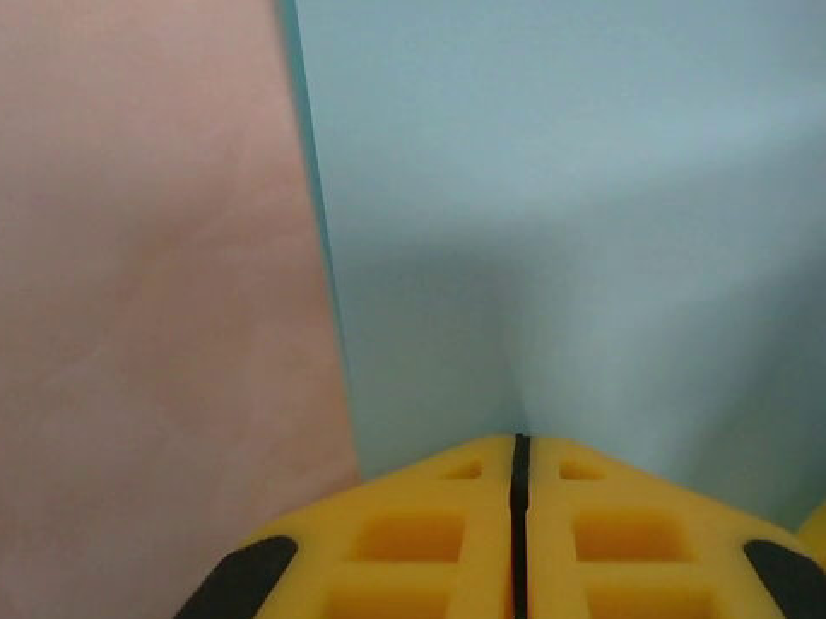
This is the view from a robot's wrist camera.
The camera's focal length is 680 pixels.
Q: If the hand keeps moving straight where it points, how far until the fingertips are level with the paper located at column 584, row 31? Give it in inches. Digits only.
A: 1.0
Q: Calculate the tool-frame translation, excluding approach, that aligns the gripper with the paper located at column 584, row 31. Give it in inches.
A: 0.3 right, 2.2 up
